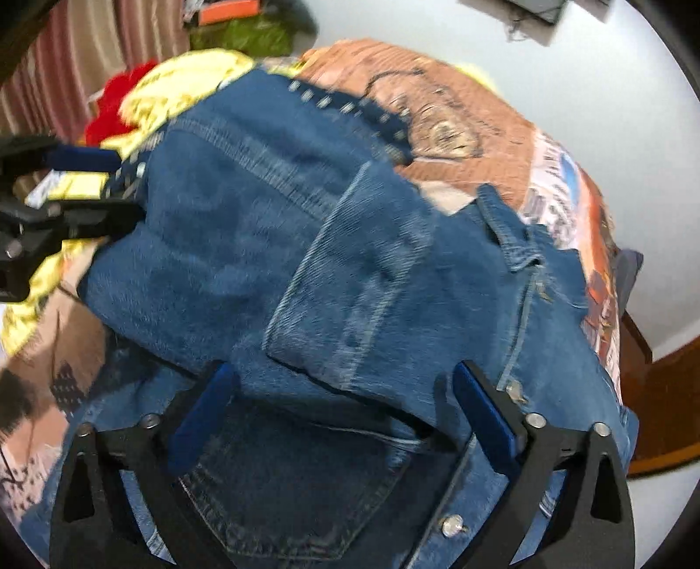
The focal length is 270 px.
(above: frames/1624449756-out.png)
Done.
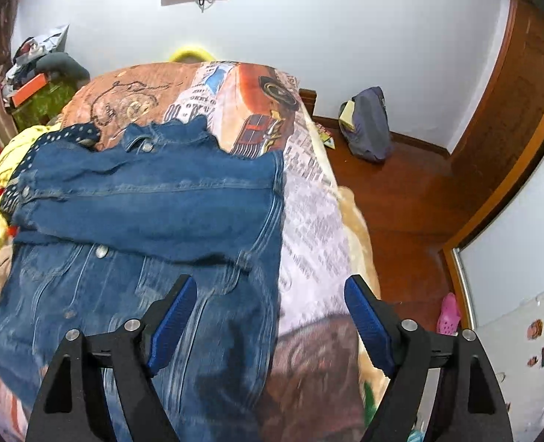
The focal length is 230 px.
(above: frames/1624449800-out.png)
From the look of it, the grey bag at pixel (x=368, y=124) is 1225 millimeters from the camera.
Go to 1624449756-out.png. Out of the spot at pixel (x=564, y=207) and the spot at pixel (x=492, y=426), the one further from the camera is the spot at pixel (x=564, y=207).
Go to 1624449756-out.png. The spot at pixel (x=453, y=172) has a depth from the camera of 324 millimeters.
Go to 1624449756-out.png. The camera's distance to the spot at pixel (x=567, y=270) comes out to 209 millimeters.
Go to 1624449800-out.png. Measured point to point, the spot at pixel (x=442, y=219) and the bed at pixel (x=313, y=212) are 1262 millimeters apart.
